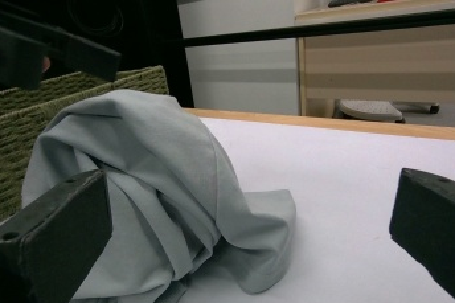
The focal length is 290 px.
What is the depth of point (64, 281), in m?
0.071
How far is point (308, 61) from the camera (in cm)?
149.1
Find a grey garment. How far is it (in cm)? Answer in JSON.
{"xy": [126, 132], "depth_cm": 20.0}
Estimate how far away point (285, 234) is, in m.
0.229
